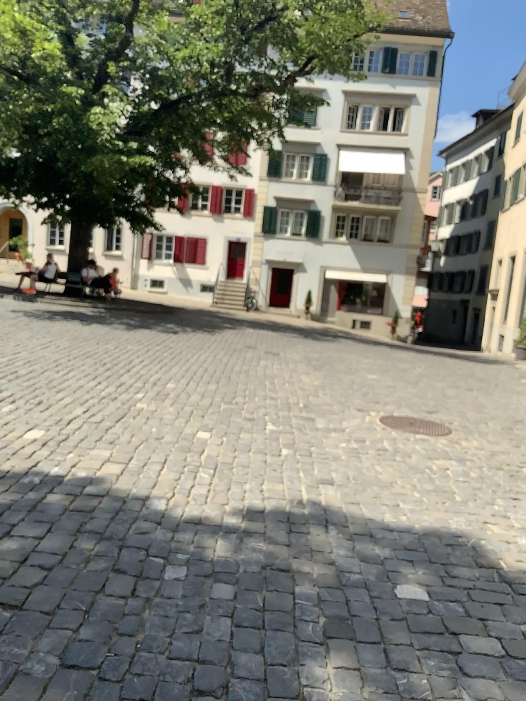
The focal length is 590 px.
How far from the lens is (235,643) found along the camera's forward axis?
242 cm

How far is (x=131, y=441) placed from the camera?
4793mm

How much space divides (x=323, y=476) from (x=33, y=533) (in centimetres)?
215

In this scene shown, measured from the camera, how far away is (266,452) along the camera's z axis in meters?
4.90

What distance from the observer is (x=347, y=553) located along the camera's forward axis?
3.32m

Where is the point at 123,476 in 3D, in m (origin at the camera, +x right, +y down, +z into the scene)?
(-0.97, 0.88, 4.05)

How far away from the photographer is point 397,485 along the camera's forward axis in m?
4.47

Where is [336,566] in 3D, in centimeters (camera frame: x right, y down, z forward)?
(39, 116, 315)

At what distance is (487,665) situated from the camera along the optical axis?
8.05 feet

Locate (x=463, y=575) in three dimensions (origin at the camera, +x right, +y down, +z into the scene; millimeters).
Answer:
(1076, 1226, 3199)

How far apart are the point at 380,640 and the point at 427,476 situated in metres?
2.30

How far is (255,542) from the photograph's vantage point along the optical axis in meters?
3.33

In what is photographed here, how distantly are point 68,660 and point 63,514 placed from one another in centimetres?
126

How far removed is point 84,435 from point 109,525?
159cm

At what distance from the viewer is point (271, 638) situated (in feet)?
8.13

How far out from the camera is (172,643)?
238 centimetres
